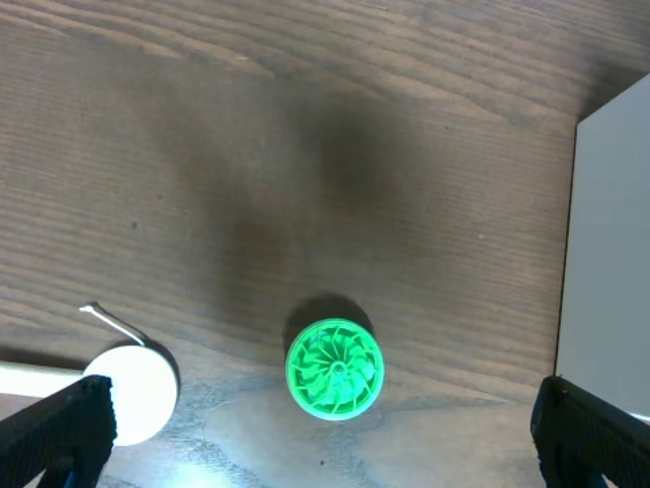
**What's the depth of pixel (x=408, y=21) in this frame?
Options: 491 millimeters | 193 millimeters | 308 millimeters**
308 millimeters

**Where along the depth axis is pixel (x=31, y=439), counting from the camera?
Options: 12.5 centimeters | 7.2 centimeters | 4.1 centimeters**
7.2 centimeters

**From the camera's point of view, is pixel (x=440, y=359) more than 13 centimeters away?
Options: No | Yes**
Yes

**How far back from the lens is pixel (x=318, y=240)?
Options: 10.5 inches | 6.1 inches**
10.5 inches

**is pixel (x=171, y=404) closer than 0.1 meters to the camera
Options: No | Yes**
No

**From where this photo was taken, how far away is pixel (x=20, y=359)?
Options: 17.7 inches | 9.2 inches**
9.2 inches

